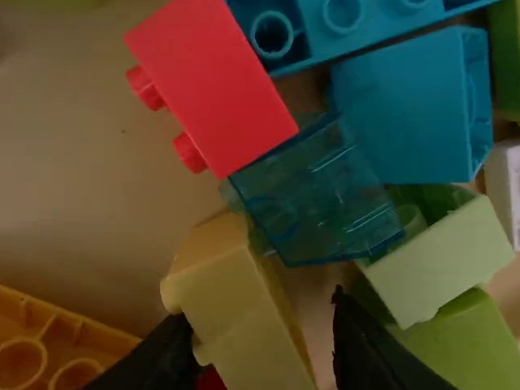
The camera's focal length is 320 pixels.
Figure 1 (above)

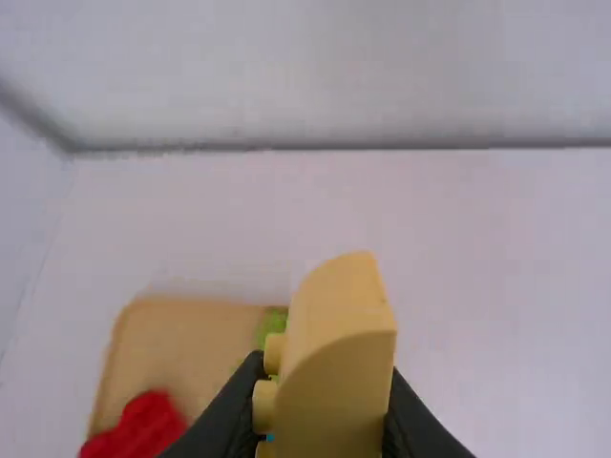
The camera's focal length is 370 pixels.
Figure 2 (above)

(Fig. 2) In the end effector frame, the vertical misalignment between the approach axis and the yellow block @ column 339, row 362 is 3 centimeters up.
